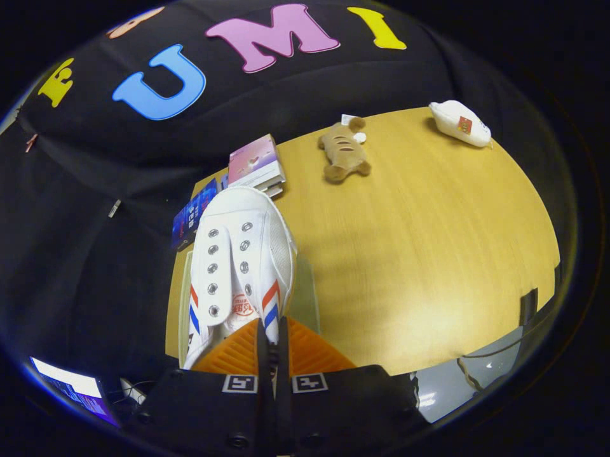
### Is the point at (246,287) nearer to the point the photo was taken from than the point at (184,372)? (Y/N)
N

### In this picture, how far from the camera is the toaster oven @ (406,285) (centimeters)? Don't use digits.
not found

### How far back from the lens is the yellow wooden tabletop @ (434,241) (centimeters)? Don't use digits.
thirty-five centimetres

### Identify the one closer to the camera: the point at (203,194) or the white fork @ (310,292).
no white fork visible

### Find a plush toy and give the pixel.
(344,151)

